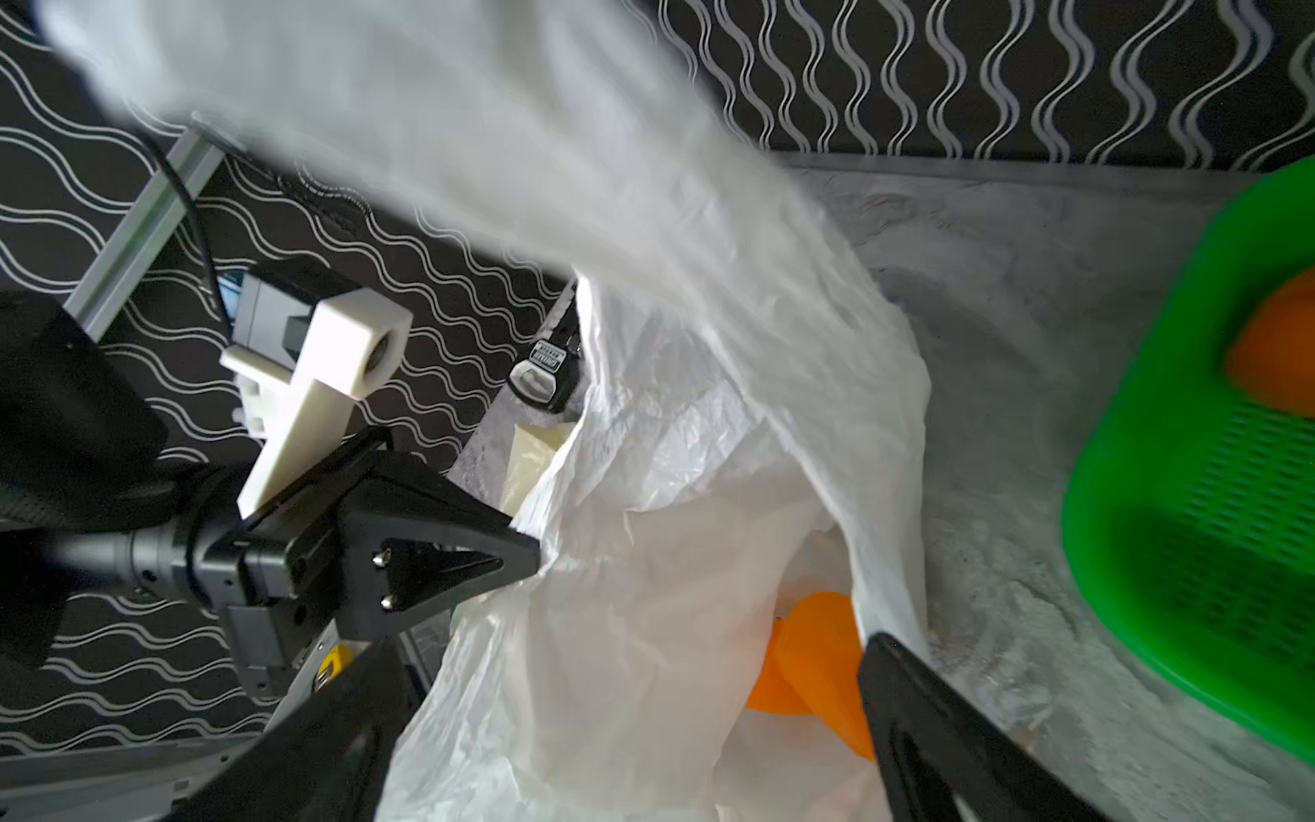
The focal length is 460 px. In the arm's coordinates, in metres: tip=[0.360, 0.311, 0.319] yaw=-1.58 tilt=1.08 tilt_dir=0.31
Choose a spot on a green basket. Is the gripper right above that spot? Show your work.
Green basket: at (1157, 518)
Going straight down, the gripper lands at: (859, 684)
Gap right in the picture ≈ 0.182 m
Gap up in the picture ≈ 0.079 m
Picture right, in the arm's axes = (cos(yaw), sin(yaw)) = (cos(-1.58), sin(-1.58)) = (-0.009, -1.000)
Picture up, in the arm's axes = (-sin(yaw), cos(yaw)) = (1.000, -0.009)
Move = gap right × picture right + gap up × picture up = 0.182 × (-0.009, -1.000) + 0.079 × (1.000, -0.009) = (0.077, -0.183) m
New position = tip + move = (0.360, 0.311) + (0.077, -0.183) = (0.437, 0.128) m
Length of the move = √(0.077² + (-0.183)²) = 0.199 m
Lined up (within 0.02 m)? 0.199 ≥ 0.02, so no
